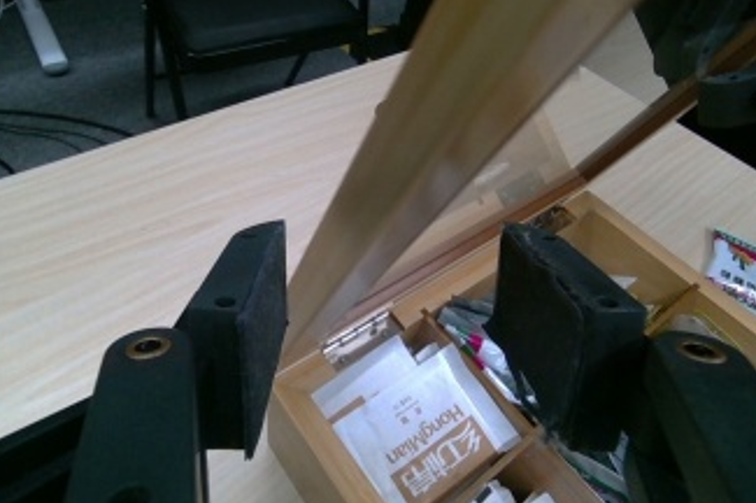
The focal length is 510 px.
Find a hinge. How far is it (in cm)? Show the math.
Location: (352, 343)
Opposite edges: (328, 357), (391, 321)
Apparent size = √((391 - 328)² + (357 - 321)²) = 73 px
Physical size ≈ 3.4 cm
Depth = focal length × physical size / apparent size = 510 × 3.4 / 73 = 23.8 cm
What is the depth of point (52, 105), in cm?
136.0
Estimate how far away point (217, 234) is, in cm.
35.2
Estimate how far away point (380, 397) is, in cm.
21.8
